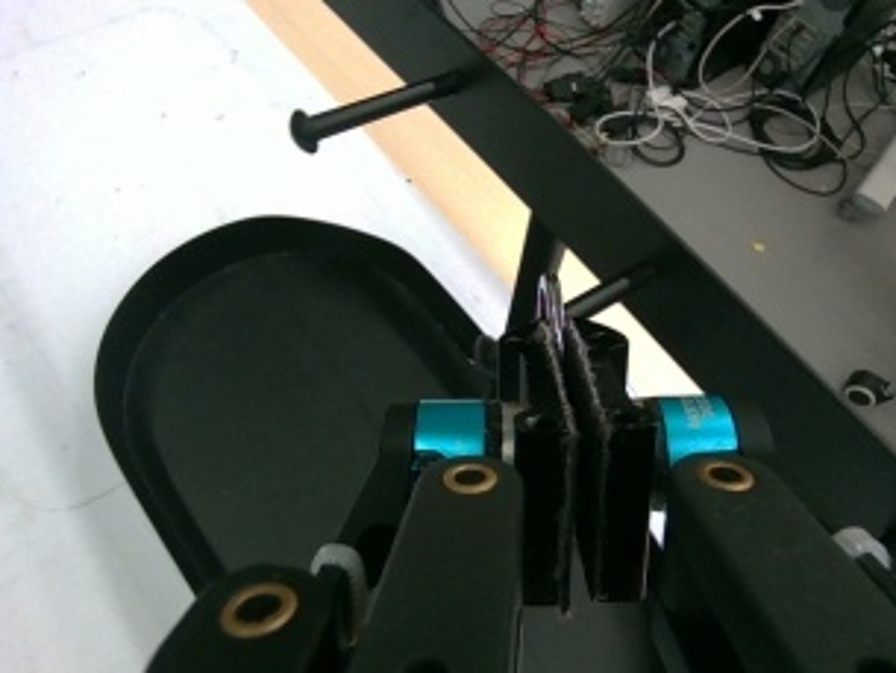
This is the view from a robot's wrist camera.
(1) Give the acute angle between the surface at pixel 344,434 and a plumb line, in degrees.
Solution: about 90 degrees
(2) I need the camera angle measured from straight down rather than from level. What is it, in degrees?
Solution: about 30 degrees
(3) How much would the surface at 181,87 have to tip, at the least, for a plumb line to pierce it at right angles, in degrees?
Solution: about 0 degrees
